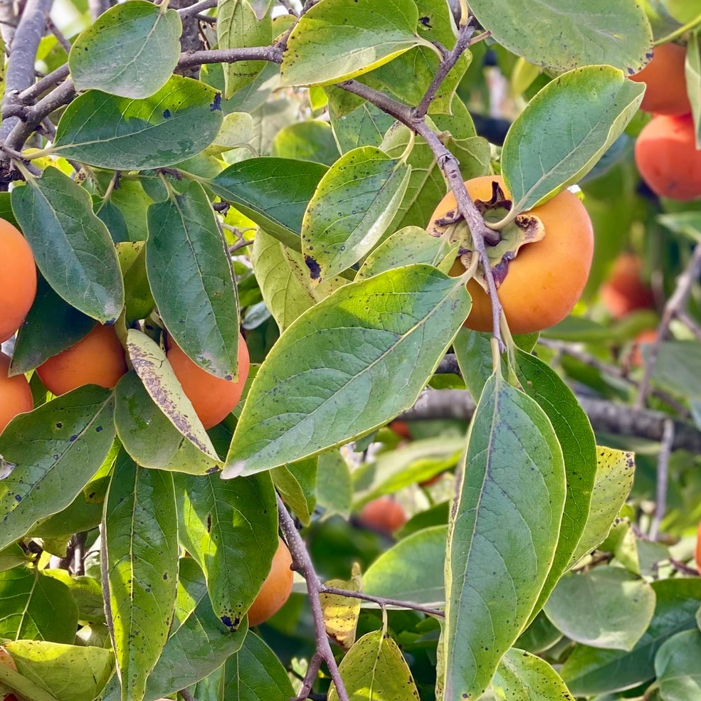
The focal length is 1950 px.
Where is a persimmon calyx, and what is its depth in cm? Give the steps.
Location: (495, 231)
Edge pixels: (428, 227), (545, 234)
Size in pixels = √((545 − 428)² + (234 − 227)²) = 117 px
Physical size ≈ 5.3 cm
Depth = focal length × physical size / size in pixels = 1950 × 5.3 / 117 = 88.3 cm
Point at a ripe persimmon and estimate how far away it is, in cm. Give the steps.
Location: (534, 261)
Edge pixels: (468, 182), (569, 314)
Size in pixels = √((569 − 468)² + (314 − 182)²) = 166 px
Physical size ≈ 7.6 cm
Depth = focal length × physical size / size in pixels = 1950 × 7.6 / 166 = 89.3 cm
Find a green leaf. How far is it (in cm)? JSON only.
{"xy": [498, 539], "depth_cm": 80.4}
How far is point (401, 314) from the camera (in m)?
0.829
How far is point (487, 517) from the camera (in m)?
0.805
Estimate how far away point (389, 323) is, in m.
0.827
